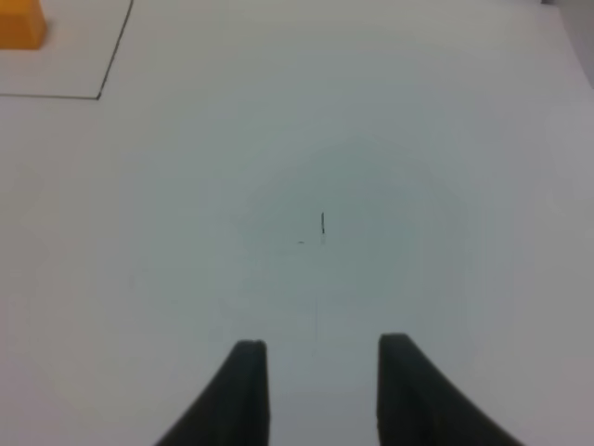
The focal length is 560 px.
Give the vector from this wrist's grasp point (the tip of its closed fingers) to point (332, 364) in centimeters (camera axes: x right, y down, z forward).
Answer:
(2.0, 5.9, 24.4)

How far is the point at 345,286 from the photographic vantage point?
403mm

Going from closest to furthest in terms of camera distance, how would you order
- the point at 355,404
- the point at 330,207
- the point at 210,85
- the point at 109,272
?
the point at 355,404 → the point at 109,272 → the point at 330,207 → the point at 210,85

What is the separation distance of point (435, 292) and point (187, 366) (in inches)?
7.12

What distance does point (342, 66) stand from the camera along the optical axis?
0.56 metres

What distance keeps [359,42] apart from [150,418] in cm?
42.8

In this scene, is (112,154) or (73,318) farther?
(112,154)

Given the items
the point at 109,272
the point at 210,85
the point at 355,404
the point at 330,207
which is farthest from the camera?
the point at 210,85

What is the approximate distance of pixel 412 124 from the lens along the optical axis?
0.52 metres

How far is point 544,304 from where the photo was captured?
1.325ft

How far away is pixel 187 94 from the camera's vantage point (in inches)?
20.18

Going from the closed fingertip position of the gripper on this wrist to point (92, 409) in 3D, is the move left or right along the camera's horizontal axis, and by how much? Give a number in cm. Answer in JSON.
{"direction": "left", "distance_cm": 12.5}

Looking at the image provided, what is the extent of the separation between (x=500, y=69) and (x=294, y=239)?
1.023ft

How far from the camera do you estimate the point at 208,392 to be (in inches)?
3.62

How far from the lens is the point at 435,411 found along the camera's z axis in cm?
8.6

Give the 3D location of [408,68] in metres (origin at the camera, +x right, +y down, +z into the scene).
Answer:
(0.115, -0.160, 0.569)

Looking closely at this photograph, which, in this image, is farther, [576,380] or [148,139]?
[148,139]

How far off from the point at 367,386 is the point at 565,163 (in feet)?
0.93

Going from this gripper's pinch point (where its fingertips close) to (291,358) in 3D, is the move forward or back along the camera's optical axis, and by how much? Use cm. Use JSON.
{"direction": "forward", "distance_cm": 24.5}

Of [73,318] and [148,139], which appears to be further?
[148,139]

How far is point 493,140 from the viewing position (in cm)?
50.9

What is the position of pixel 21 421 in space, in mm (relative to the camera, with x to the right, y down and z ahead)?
(-159, 113, 329)

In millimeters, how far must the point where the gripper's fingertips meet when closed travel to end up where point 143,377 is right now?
258

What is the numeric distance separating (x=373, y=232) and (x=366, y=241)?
0.01 m

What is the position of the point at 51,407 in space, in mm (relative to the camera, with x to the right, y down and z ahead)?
(-144, 107, 335)

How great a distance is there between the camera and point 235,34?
576 mm

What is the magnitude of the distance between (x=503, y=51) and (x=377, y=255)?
1.039ft
